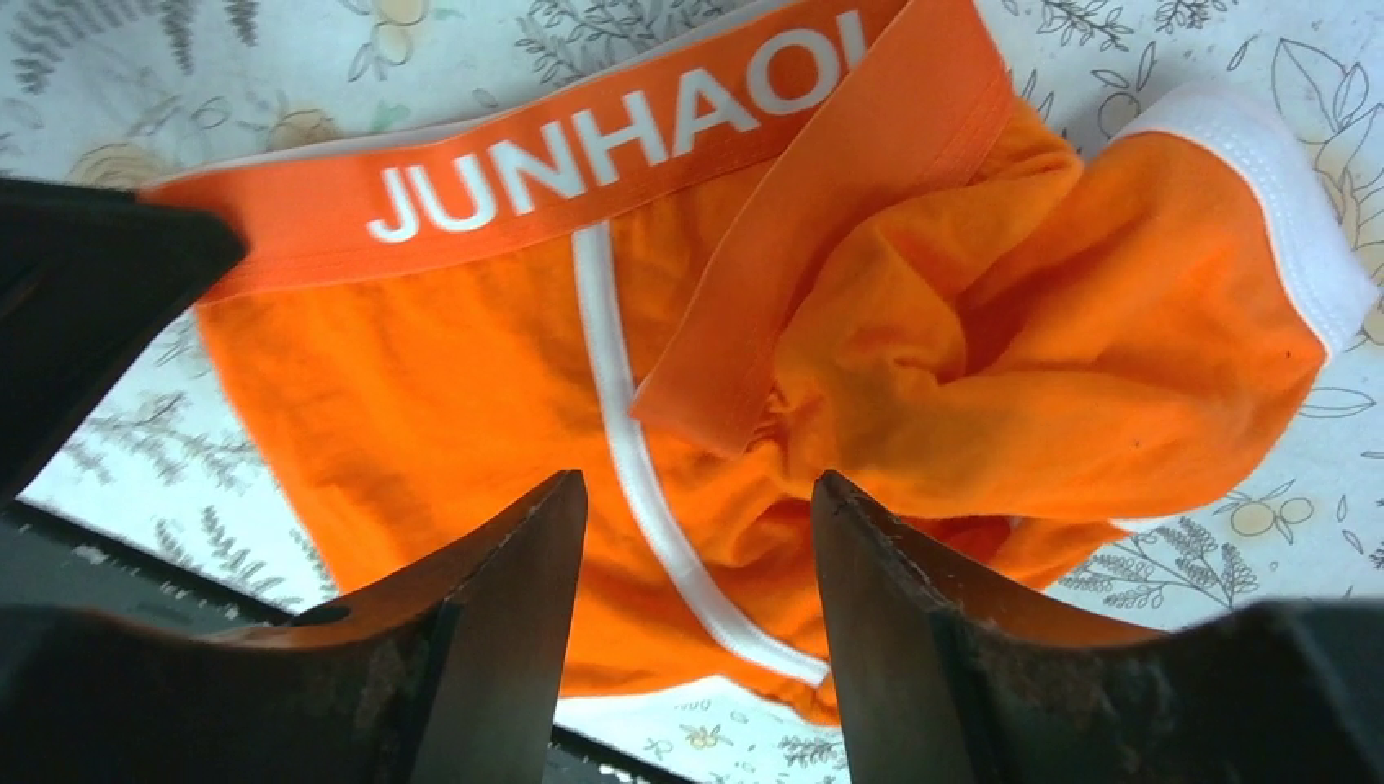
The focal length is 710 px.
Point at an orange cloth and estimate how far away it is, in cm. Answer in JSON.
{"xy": [958, 319], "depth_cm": 15.6}
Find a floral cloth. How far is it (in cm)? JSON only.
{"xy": [150, 85], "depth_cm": 17.9}
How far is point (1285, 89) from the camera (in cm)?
15.6
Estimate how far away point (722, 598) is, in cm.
19.4
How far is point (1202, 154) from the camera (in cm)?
14.0
